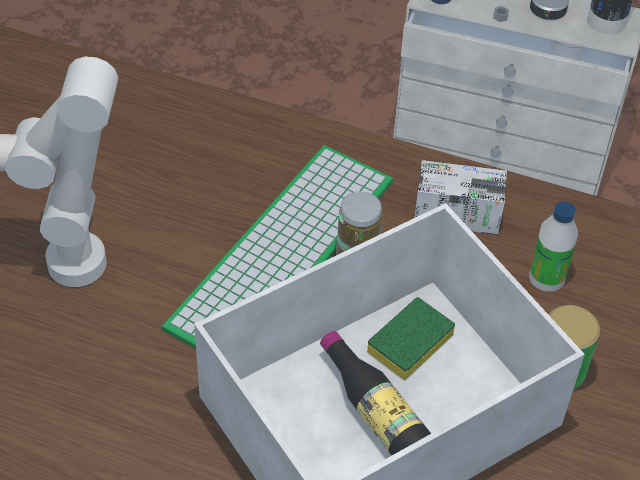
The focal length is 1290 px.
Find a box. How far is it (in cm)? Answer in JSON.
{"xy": [463, 193], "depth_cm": 194.5}
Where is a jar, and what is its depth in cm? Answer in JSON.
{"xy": [358, 220], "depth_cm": 184.3}
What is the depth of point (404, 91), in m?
3.14
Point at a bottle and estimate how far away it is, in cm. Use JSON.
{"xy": [375, 398], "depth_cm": 172.6}
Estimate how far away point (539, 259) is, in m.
1.89
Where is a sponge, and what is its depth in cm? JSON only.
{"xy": [410, 338], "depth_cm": 182.7}
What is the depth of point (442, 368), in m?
1.83
